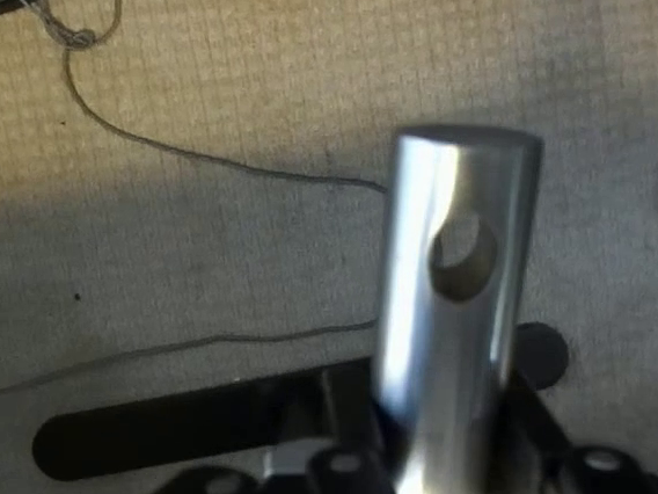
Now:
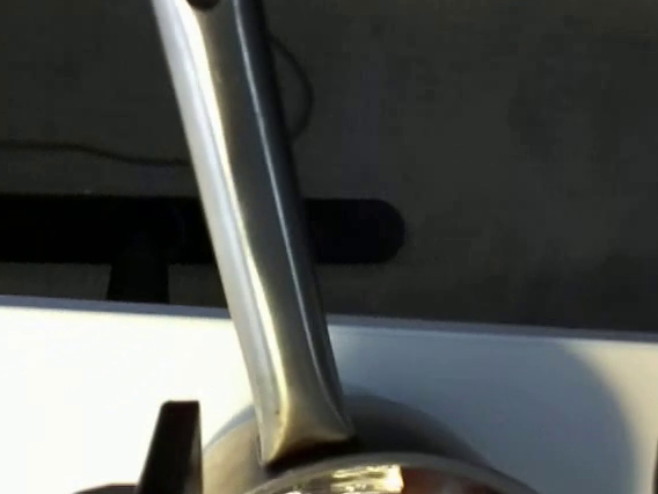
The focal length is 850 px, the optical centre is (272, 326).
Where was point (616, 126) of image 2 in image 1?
out of view
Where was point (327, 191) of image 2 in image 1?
hidden
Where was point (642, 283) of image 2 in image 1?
out of view
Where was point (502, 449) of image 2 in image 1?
out of view
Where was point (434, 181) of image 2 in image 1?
[588, 290]
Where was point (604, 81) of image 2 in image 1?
out of view
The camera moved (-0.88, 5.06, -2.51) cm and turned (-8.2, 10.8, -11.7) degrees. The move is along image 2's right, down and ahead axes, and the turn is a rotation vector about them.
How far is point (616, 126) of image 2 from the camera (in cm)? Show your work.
In image 1: out of view, so can't triangulate
Depth by eye ≈ 108.4 cm
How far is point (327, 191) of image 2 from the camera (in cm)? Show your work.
In image 1: hidden, so can't triangulate
Depth by eye ≈ 106.5 cm
